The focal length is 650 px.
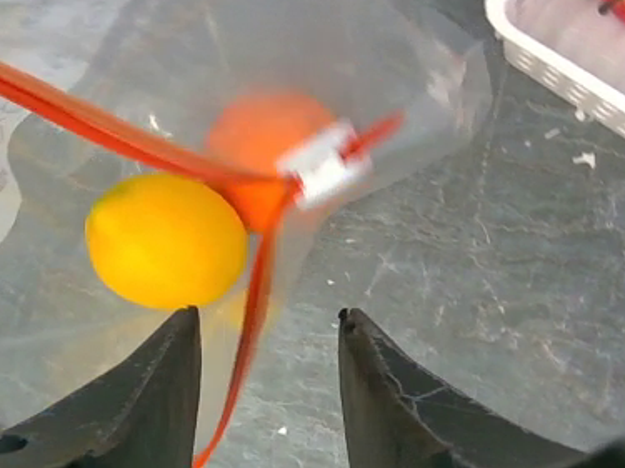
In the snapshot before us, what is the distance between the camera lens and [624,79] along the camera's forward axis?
347 mm

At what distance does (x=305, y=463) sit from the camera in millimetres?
392

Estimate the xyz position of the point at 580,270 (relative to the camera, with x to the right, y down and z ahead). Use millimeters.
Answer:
(143, 20, 355)

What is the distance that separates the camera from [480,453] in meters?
0.071

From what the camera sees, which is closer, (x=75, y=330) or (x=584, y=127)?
(x=584, y=127)

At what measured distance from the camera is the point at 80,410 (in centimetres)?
8.5

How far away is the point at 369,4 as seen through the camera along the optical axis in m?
0.379

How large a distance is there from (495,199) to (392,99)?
8.1 cm

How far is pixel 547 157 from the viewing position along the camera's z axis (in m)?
0.358

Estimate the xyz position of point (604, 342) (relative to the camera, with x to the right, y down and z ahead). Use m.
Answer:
(0.155, 0.058, 0.352)

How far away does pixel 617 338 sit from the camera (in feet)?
1.151

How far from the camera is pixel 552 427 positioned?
0.359m

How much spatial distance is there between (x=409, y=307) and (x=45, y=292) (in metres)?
0.244

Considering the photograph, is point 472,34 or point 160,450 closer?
point 160,450

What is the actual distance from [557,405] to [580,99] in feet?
0.534

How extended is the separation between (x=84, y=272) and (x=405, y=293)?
212mm

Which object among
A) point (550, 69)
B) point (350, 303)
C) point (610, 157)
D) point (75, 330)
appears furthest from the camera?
point (75, 330)

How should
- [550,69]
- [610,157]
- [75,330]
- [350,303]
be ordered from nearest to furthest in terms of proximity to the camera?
[550,69], [610,157], [350,303], [75,330]

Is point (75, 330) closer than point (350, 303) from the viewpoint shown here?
No

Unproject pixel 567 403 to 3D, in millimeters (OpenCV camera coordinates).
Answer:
(138, 92, 357)

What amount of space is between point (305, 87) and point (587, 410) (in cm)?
23.8

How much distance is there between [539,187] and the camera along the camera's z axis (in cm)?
35.9

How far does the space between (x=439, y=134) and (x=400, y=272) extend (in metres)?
0.081
